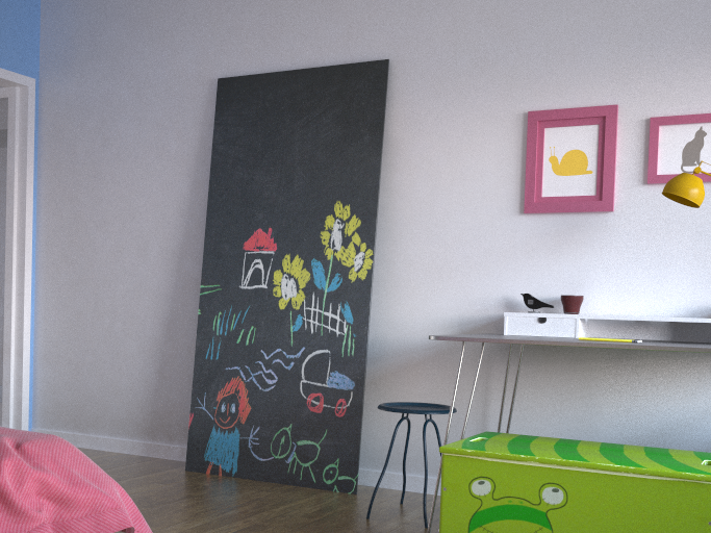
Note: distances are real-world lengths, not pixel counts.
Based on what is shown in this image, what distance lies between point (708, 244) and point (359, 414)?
162 centimetres

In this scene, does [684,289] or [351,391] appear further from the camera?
[351,391]

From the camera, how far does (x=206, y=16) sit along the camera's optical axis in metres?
4.91

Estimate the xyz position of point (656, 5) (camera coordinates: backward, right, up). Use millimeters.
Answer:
(-3943, 1216, 1052)

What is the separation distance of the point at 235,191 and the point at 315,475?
148 cm

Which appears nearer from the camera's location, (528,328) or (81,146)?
(528,328)

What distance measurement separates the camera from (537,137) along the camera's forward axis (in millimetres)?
4101

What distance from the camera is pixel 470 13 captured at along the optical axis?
4282mm

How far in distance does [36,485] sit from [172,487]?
1.72 metres

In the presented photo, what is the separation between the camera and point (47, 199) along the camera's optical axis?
5.33 metres

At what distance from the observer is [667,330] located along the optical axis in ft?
12.5

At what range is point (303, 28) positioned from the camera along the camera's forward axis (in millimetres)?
4649

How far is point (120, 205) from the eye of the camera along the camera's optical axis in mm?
5097

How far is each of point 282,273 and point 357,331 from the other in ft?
1.65

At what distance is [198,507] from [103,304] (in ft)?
5.82

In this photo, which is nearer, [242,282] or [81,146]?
[242,282]

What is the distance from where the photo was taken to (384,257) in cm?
439

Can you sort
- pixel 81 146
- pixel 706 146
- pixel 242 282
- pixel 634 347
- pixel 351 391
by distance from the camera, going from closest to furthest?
pixel 634 347 → pixel 706 146 → pixel 351 391 → pixel 242 282 → pixel 81 146

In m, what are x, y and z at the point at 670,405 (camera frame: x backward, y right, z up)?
(-3.81, 1.28, -0.57)

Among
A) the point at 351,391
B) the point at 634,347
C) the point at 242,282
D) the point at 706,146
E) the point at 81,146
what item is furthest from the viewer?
the point at 81,146

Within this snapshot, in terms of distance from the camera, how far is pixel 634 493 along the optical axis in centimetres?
265

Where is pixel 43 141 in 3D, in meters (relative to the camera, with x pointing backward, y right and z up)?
(-5.37, -1.83, 0.74)

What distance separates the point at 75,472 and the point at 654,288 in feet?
8.05
